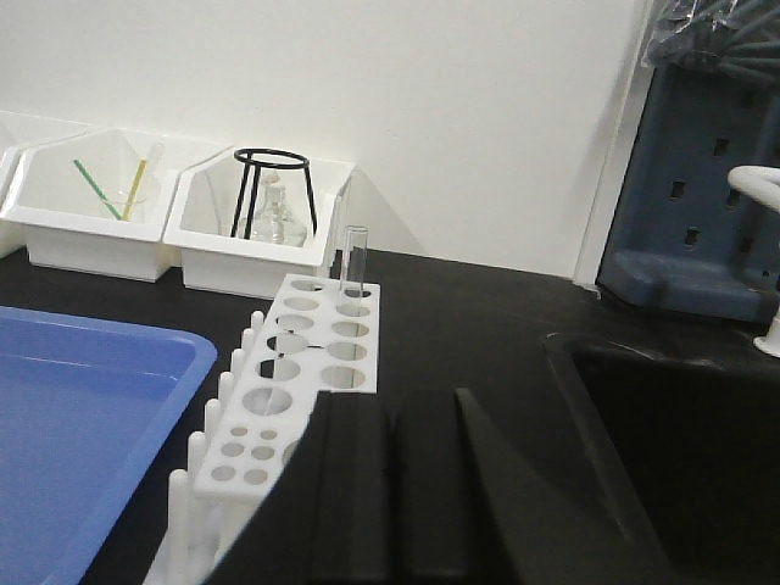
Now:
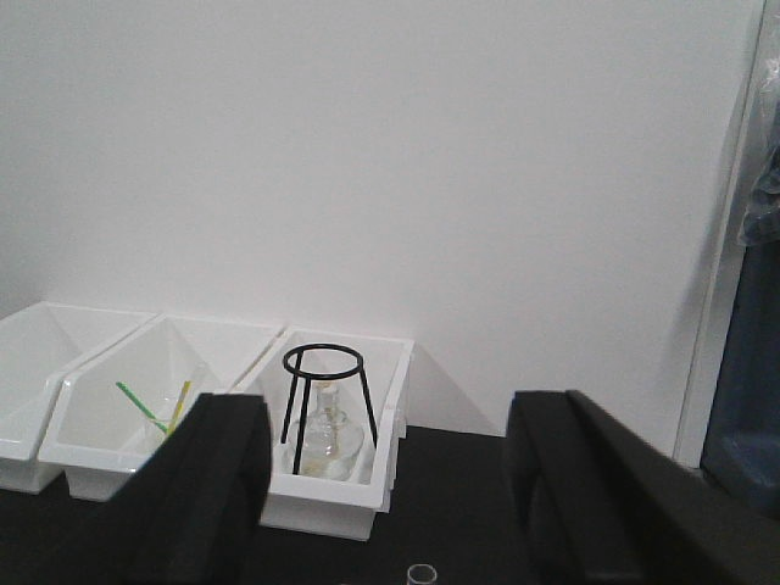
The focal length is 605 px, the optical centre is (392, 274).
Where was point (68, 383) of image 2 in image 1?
[27, 155]
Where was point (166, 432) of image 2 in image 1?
[119, 216]
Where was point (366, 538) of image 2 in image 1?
hidden
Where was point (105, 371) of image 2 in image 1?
[61, 152]
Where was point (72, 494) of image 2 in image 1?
[33, 261]
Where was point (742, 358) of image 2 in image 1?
[637, 185]
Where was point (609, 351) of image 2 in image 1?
[528, 180]
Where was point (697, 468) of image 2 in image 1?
[593, 284]
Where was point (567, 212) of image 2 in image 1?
[500, 44]
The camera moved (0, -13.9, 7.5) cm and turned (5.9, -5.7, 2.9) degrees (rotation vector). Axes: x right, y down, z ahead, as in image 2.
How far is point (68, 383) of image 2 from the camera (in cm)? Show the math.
Same point in image 1: (27, 155)
Lens distortion: small
Corrected for the turn = (27, 155) rotated by (-5.9, 5.7, -2.9) degrees = (105, 239)
Disparity in y = 239 − 383 = -144 px
Pixels from centre = 239 − 274 = -35 px
Depth = (focal length × move down − pixels from centre × move ahead) / disparity = (605 × (-13.9) − (-35) × 7.5) / (-144) = (-8409.5 − (-262.5)) / (-144) = -8147 / (-144) = 56.6 cm
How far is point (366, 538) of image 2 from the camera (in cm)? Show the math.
Same point in image 1: hidden, so can't triangulate
Estimated depth ≈ 54.4 cm
